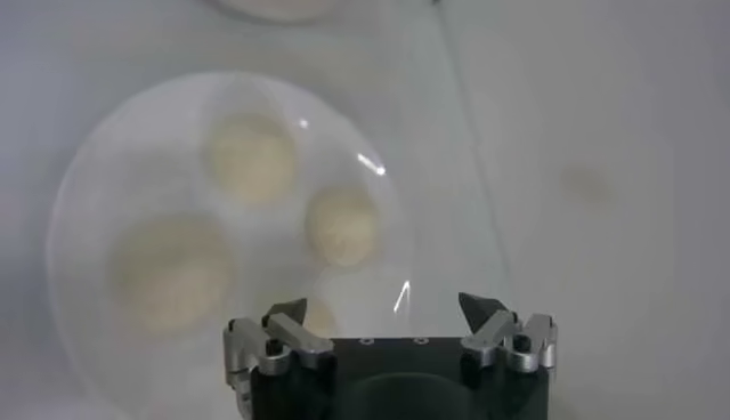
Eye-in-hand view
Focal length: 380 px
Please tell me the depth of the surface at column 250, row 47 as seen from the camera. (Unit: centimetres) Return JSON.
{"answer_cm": 39.2}
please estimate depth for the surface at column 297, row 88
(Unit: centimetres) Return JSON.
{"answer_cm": 41.6}
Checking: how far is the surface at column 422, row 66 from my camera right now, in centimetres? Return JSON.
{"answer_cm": 59.2}
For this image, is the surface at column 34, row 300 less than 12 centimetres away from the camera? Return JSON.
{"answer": false}
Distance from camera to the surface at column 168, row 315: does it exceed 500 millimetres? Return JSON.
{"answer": false}
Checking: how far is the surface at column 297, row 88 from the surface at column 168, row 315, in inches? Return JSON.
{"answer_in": 10.5}
